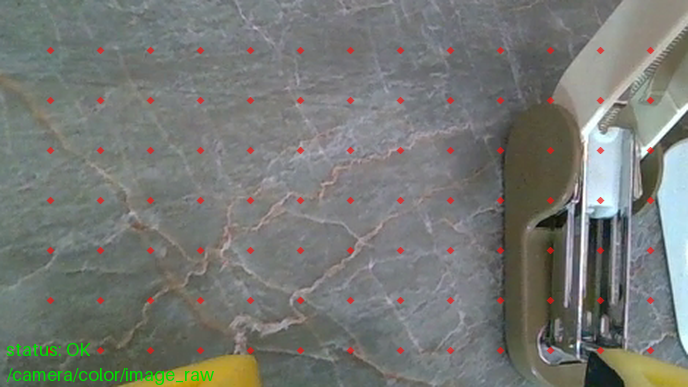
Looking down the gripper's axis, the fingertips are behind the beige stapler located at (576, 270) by 3.6 cm.
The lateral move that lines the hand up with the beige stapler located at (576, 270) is 3.4 cm right.
